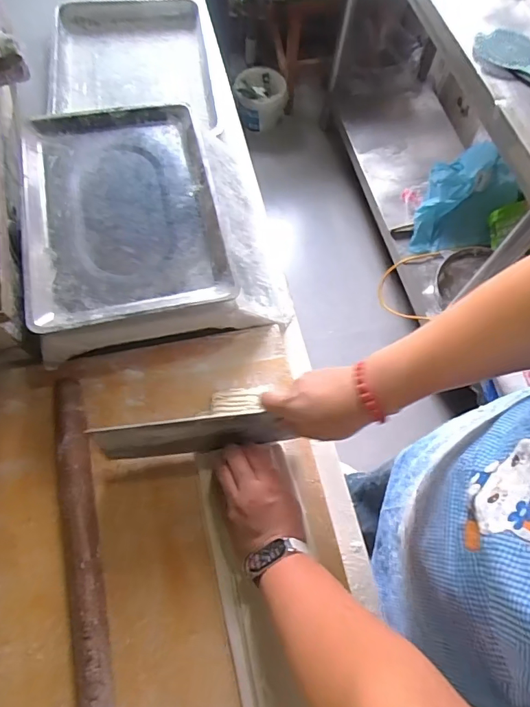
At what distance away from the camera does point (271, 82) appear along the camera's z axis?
1.808 m

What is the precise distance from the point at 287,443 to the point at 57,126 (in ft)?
1.752

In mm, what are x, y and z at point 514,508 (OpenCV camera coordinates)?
(146, 91, 261)

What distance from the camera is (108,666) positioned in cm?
43.4

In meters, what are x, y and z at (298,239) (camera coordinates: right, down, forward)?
(0.129, -0.432, 1.684)

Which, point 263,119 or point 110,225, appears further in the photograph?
point 263,119

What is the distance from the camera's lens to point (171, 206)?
1.940 ft

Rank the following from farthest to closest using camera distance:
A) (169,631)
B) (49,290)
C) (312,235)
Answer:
(312,235)
(49,290)
(169,631)

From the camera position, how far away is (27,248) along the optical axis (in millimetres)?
532

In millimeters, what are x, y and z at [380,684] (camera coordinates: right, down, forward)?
(69, 197, 265)

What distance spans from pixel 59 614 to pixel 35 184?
514 millimetres

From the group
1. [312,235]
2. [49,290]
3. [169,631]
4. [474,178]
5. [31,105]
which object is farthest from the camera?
[312,235]

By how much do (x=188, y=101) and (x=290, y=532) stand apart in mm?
738

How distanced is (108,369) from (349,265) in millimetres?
1265

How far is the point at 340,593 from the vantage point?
367mm

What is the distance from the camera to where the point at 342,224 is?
5.757 ft

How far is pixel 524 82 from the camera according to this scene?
0.820m

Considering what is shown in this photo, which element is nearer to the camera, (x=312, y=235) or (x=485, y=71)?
(x=485, y=71)

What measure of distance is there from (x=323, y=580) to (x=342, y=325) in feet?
3.943

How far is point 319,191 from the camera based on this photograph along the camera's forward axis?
1828mm

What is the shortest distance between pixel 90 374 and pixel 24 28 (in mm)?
1175

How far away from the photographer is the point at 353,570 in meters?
0.538

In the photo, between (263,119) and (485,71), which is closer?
(485,71)
